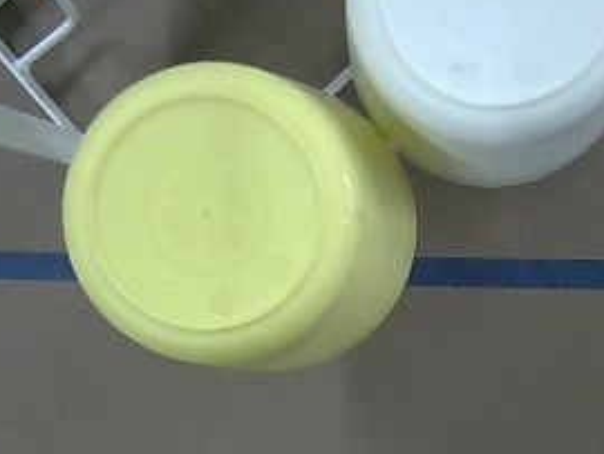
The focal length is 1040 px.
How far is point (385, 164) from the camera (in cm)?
24.0
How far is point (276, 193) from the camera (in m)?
0.194
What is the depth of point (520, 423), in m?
0.349
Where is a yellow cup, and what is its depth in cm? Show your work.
Position in the image: (242, 206)
Endpoints: (210, 363), (268, 74)
Span in pixels = sqrt((268 - 210)**2 + (363 - 74)**2) = 295 px
Physical span ~ 5.6 cm
Distance from the camera = focal length * physical span / span in pixels = 1040 * 5.6 / 295 = 19.7 cm
